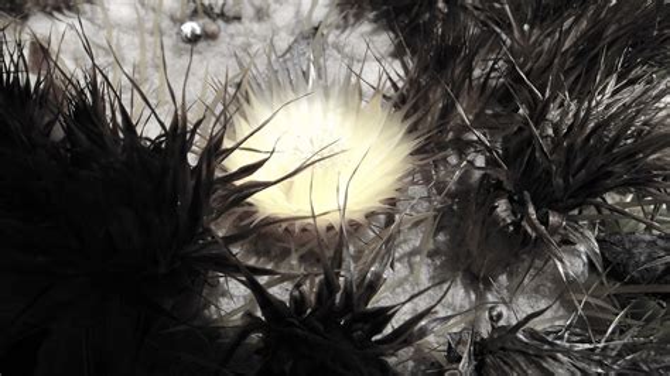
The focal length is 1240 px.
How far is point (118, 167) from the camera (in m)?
0.468
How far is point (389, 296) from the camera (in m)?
0.507
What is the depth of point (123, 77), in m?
0.572
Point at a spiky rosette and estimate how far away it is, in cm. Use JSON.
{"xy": [321, 143], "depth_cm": 53.2}
